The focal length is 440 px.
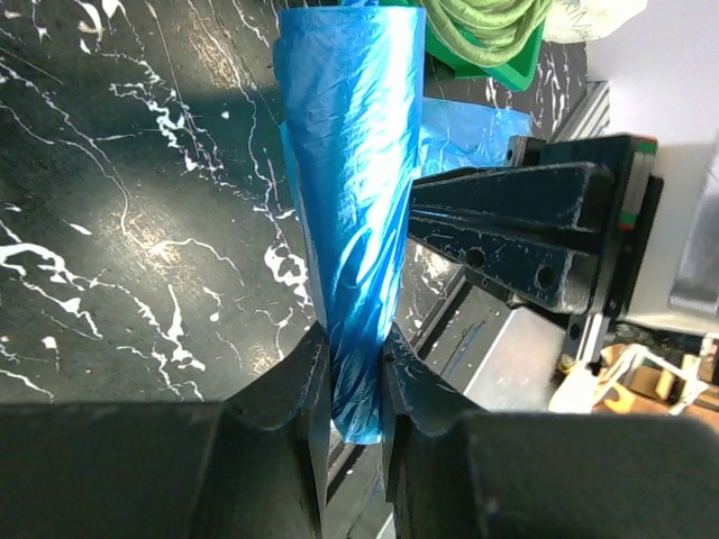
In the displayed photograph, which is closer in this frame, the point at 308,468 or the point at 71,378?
the point at 308,468

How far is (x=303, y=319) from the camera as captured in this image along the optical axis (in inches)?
13.57

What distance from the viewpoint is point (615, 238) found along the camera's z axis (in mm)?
145

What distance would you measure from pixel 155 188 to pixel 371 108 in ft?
0.623

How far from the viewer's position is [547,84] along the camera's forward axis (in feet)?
1.847

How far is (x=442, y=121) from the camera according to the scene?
0.418 metres

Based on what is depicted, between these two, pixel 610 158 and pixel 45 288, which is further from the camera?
pixel 45 288

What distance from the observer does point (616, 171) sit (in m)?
0.142

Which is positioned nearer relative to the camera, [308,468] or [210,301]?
[308,468]

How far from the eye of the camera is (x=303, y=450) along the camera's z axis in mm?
76

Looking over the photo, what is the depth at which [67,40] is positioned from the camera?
0.198 metres

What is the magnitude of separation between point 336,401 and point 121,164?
181mm

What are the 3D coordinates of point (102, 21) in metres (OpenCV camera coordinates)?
(-0.123, -0.120, 0.206)

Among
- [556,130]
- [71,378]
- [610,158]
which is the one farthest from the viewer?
[556,130]

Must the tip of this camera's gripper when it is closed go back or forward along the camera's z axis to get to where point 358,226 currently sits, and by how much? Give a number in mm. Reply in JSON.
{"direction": "back", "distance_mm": 49}

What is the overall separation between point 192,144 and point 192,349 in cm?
12.7

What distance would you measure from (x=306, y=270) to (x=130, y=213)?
5.22 inches

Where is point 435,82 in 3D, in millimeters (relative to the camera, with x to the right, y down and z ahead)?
(67, -174, 397)

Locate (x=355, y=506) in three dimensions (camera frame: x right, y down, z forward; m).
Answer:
(-0.006, 0.243, 0.453)

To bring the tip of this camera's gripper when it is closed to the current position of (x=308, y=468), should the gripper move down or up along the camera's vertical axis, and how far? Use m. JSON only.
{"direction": "down", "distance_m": 0.018}

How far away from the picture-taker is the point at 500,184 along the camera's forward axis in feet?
0.555

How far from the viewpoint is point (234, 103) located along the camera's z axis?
0.861 feet

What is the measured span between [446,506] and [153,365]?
254mm

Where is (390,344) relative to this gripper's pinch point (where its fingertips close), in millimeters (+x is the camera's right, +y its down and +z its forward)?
(10, 0, -31)

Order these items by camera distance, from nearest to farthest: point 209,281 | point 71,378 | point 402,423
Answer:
point 402,423 < point 71,378 < point 209,281

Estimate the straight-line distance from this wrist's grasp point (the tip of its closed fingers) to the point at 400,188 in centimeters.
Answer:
6.2

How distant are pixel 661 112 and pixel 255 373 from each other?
2.528 ft
